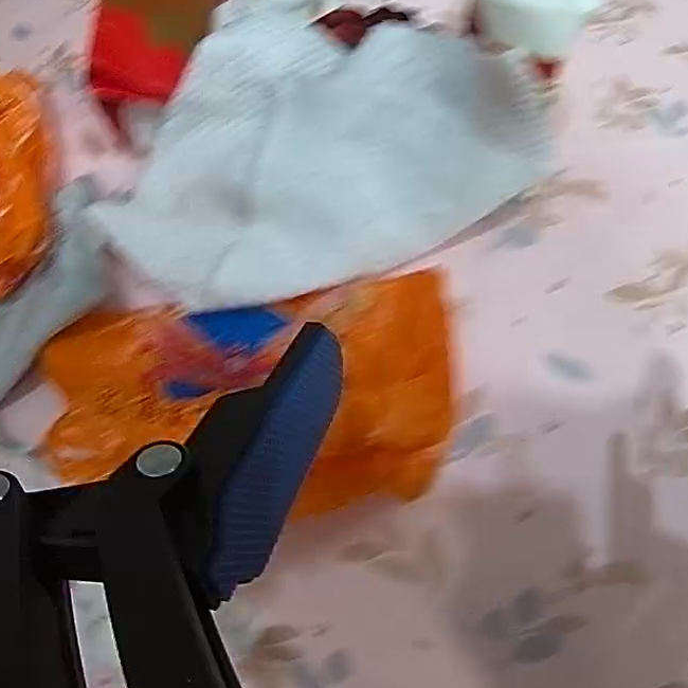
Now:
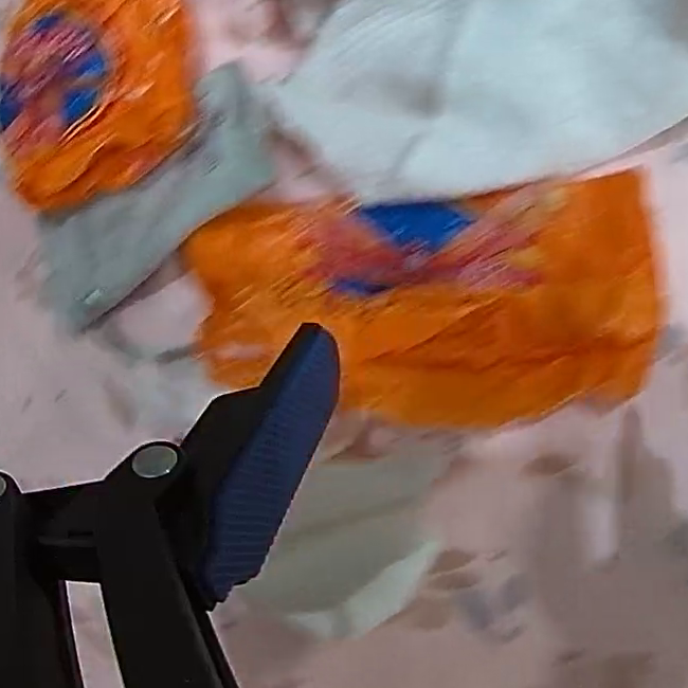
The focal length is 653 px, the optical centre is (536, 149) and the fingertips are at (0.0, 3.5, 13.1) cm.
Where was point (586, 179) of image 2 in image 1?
[394, 277]
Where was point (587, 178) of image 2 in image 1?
[395, 276]
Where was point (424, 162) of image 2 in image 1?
[234, 272]
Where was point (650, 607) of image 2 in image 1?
[472, 683]
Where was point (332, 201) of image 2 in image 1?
[164, 309]
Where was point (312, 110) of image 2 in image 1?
[138, 227]
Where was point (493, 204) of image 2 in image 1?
[305, 307]
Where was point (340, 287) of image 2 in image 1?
[170, 390]
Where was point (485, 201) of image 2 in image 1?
[298, 304]
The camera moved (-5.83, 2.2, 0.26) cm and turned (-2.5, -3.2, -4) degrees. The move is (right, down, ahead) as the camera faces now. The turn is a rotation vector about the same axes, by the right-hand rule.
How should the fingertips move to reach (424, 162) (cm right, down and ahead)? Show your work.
Match in image 1: (234, 272)
Lens distortion: too large to triangulate
Depth ≈ 20.7 cm
Right of the camera = (x - centre x) · depth / focal length = (424 - 536) · 20.7 / 653 = -3.6 cm
Down from the camera = (y - centre y) · depth / focal length = (162 - 149) · 20.7 / 653 = 0.4 cm
From the fingertips = (right, down, depth) - fingertips = (-3.6, 0.4, 20.7) - (0.0, 3.5, 13.1) = (-3.6, -3.1, 7.6) cm
Would closing now pinch that exact spot? no
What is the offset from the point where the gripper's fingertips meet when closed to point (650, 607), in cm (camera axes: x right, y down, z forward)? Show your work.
Match in image 1: (472, 683)
Lens distortion: too large to triangulate
Depth ≈ 16.0 cm
Right of the camera ≈ 3.4 cm
Down from the camera ≈ 13.9 cm
From the fingertips = (right, down, depth) - fingertips = (3.4, 13.9, 16.0) - (0.0, 3.5, 13.1) = (3.4, 10.4, 2.9) cm
Would closing now pinch that exact spot? no
